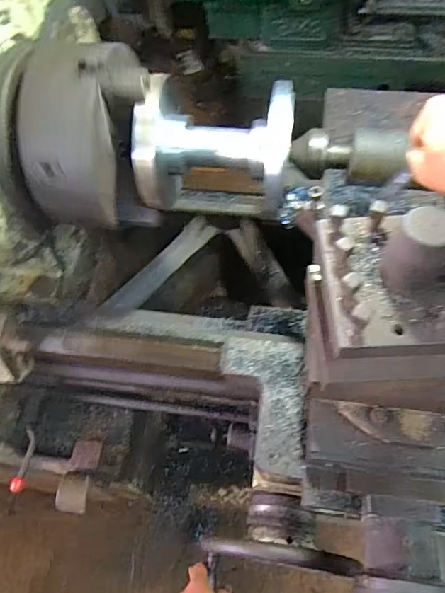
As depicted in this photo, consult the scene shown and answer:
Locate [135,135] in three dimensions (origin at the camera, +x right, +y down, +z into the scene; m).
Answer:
(-0.100, -0.185, 0.518)

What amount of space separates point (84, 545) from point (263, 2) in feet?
6.418

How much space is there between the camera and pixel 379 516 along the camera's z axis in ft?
1.656

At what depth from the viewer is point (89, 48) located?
504mm

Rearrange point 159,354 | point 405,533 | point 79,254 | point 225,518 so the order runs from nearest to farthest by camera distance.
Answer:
point 405,533 → point 159,354 → point 79,254 → point 225,518

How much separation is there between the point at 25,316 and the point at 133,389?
0.246 m

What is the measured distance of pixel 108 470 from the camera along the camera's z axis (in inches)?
38.84

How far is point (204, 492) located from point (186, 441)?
0.193 m

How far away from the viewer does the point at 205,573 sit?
2.005 ft

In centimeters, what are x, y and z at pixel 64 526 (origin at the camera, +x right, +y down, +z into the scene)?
(-46.5, 67.7, 132.5)

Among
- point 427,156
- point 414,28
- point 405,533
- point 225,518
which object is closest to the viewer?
point 427,156

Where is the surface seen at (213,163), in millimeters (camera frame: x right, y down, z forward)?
(-11, -168, 571)

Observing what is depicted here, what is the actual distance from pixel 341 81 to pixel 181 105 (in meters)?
1.006

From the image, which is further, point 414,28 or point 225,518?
point 414,28

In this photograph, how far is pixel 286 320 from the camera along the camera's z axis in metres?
0.700

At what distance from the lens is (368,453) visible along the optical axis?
51.1 cm

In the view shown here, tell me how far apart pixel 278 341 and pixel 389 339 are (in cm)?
27.3

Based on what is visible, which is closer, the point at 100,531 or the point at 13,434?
the point at 13,434

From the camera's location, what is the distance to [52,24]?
608 millimetres

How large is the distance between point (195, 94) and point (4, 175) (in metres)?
2.285

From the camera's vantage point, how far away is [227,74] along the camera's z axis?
6.668ft

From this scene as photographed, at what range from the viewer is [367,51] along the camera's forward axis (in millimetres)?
1816

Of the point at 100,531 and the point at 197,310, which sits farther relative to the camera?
the point at 100,531
